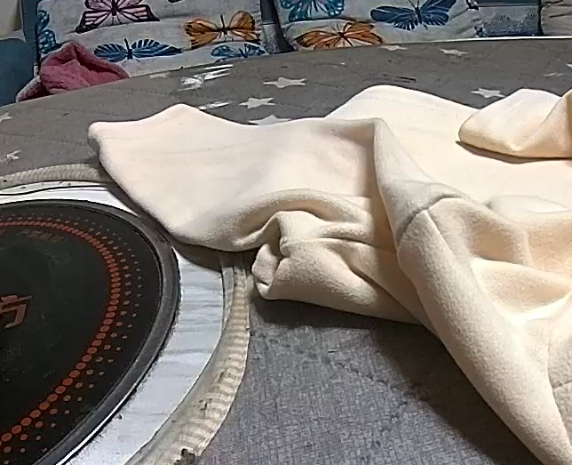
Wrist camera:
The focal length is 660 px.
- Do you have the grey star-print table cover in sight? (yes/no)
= Yes.
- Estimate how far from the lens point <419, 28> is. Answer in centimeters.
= 181.2
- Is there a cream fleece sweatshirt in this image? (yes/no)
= Yes.
